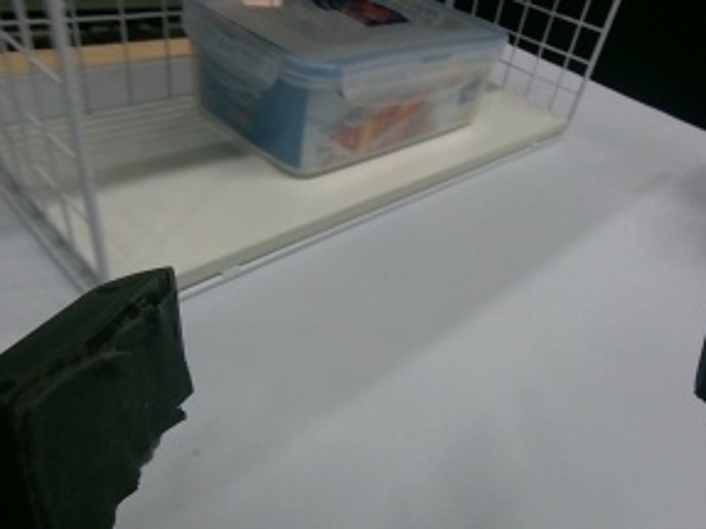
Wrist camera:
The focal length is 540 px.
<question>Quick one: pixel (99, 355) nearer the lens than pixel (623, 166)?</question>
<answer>Yes.</answer>
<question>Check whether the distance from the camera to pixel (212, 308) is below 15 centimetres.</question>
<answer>No.</answer>
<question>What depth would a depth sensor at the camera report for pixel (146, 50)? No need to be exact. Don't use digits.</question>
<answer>Forty-four centimetres.</answer>
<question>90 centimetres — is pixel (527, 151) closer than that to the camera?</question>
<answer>Yes.</answer>
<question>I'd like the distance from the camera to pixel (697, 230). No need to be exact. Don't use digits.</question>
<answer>Thirty-six centimetres.</answer>
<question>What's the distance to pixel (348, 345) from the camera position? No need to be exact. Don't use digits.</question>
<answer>Twenty-four centimetres.</answer>
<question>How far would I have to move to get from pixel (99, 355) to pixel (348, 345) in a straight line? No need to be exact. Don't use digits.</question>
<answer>Seventeen centimetres.</answer>
